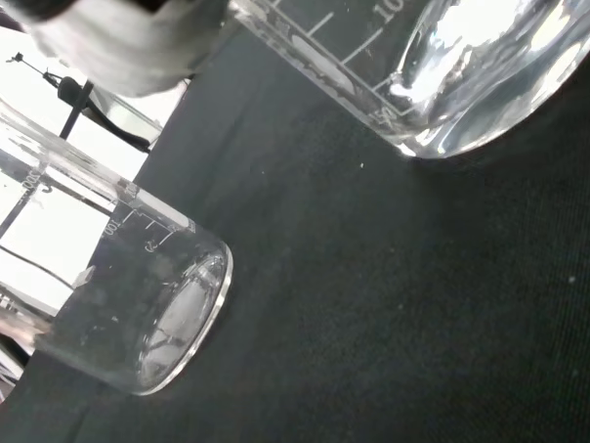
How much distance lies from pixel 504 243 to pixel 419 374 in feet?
0.10

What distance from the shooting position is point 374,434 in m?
0.11

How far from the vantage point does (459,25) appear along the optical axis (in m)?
0.13

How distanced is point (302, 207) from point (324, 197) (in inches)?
0.49

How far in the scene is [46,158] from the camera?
186 millimetres

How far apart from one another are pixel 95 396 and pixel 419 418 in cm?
20.0

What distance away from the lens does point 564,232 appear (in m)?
0.10

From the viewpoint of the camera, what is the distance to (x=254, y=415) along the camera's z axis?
14.8cm

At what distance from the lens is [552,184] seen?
0.11 m

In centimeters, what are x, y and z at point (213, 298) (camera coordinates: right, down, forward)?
(-2.8, 2.7, 20.6)

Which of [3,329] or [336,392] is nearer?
[336,392]

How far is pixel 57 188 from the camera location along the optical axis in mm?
187

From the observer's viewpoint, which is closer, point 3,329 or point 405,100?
point 405,100

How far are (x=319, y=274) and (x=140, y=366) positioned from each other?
0.259 feet

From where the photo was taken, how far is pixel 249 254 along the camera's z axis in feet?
0.70

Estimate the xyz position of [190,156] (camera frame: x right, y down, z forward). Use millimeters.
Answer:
(-70, -44, 404)

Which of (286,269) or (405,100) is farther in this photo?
(286,269)
